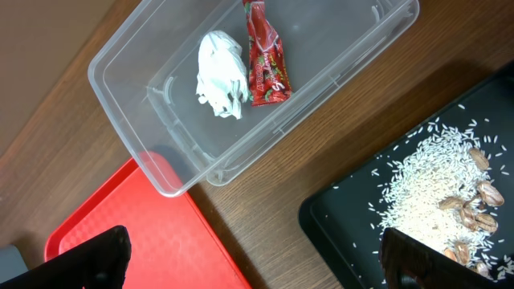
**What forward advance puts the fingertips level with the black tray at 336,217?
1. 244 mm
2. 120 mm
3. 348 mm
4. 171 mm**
4. 171 mm

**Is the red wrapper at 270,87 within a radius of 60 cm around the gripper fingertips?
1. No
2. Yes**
2. Yes

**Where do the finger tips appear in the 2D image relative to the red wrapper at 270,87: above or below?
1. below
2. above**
1. below

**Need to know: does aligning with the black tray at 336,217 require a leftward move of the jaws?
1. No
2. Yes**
1. No

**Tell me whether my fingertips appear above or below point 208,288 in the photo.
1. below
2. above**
2. above

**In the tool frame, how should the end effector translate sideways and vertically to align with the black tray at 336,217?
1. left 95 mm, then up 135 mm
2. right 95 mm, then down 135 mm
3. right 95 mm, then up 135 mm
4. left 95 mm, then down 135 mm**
2. right 95 mm, then down 135 mm

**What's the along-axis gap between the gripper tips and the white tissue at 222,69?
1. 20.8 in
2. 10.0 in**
2. 10.0 in

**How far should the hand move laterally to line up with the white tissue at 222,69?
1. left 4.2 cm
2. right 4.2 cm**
1. left 4.2 cm

